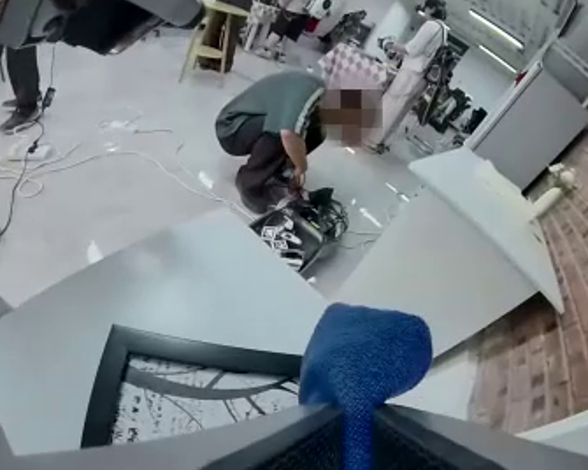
* **measured depth of pixel column 153, row 141:** 1.61 m
* **pixel column 376, row 28 depth value:** 3.94 m
* **depth at pixel column 243, row 39:** 3.65 m
* **range to pixel column 357, row 248:** 1.55 m
* **pixel column 376, row 28 to pixel column 164, row 302 dist:** 5.37 m
* **real distance pixel column 357, row 248 to pixel column 306, row 209:** 0.40 m
* **distance camera to pixel column 332, row 144:** 2.52 m
